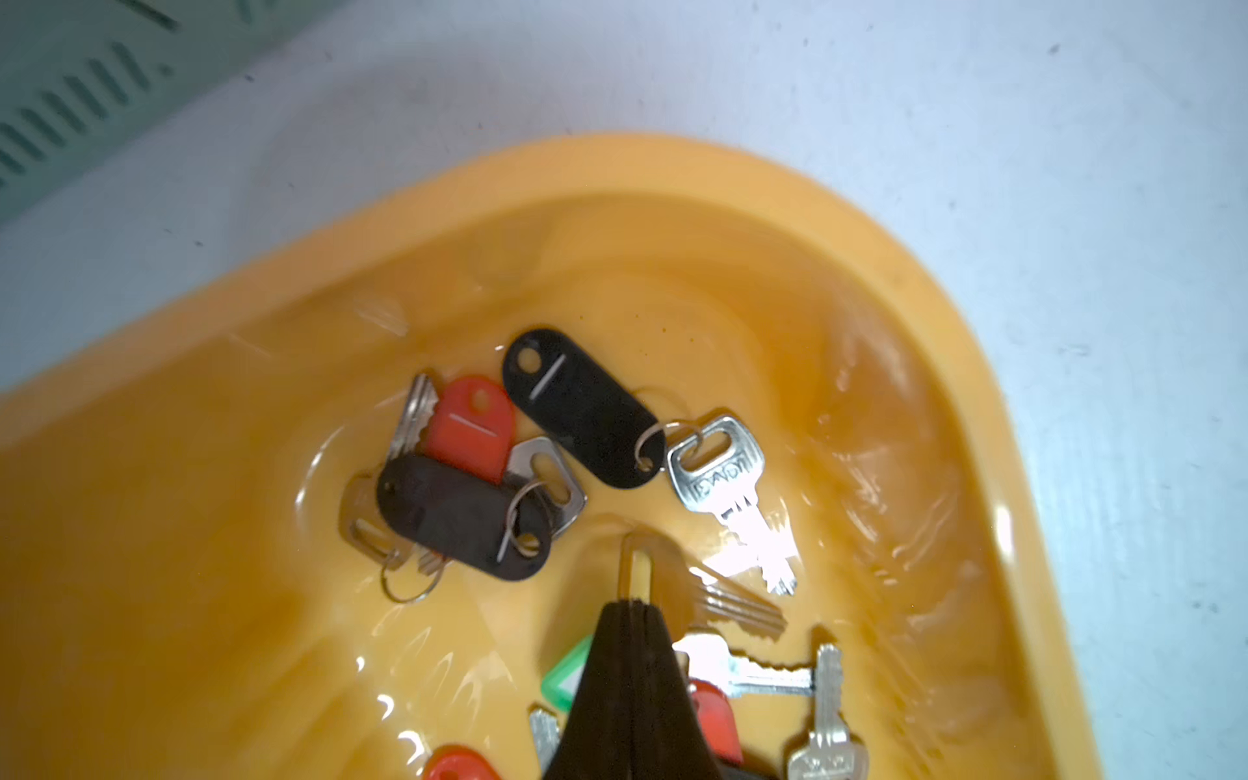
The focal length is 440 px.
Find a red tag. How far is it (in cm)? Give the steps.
Pixel: (470, 431)
Edge pixels: (458, 468), (493, 383)
Span in the image = √((493 − 458)² + (468 − 383)²) = 92 px
Real span ≈ 2.3 cm
Depth = focal length × real span / span in the image = 440 × 2.3 / 92 = 11.0 cm
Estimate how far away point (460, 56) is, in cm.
10.4
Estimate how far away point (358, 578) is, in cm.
12.7
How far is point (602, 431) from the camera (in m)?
0.114
